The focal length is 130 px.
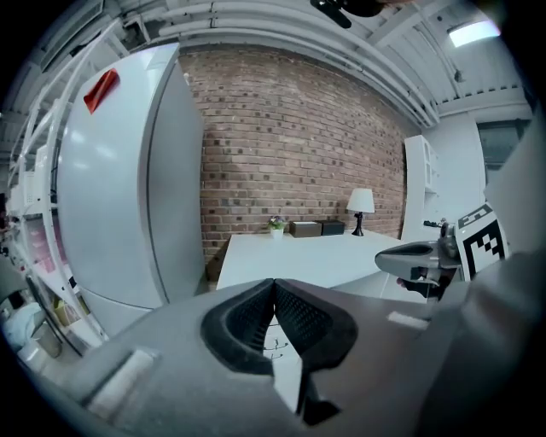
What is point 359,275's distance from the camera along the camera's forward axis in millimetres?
422

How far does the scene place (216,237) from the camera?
0.859 metres

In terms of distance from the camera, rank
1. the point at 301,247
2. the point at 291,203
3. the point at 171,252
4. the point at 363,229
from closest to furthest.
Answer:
the point at 171,252
the point at 301,247
the point at 291,203
the point at 363,229

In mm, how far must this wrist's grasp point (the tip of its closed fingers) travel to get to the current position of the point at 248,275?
363

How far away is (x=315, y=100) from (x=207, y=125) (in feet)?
2.951

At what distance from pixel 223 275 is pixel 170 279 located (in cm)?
19.0

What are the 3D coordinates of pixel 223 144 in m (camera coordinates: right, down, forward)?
(-0.339, -0.494, 0.769)

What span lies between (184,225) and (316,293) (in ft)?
2.012

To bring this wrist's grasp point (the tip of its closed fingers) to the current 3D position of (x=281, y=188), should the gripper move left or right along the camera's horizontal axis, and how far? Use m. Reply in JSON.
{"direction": "right", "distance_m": 0.053}

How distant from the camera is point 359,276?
0.411 m

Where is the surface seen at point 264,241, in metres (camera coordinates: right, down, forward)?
(-0.058, 0.142, 0.781)

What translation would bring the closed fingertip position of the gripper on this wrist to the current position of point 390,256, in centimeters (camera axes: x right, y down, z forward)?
(18.7, 1.1, 5.8)

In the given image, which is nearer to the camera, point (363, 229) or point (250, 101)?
point (250, 101)

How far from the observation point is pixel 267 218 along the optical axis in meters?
0.922

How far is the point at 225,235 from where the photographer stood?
2.860 feet

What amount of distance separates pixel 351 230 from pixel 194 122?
4.581 feet

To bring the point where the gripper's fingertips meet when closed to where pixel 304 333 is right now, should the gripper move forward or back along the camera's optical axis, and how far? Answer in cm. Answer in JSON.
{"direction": "back", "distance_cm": 4.3}

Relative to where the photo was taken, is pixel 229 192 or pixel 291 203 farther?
pixel 291 203

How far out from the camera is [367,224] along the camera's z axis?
117.8cm

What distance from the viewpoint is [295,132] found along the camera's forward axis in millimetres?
863

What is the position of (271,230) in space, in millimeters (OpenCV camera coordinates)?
(-11, 82, 809)

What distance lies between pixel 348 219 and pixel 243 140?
43.22 inches

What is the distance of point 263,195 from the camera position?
88.9cm

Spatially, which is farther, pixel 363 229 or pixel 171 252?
pixel 363 229

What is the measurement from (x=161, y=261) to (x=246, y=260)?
1.052 ft

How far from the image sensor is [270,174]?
2.874 ft

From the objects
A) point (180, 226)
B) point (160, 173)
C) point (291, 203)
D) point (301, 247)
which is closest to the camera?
point (160, 173)
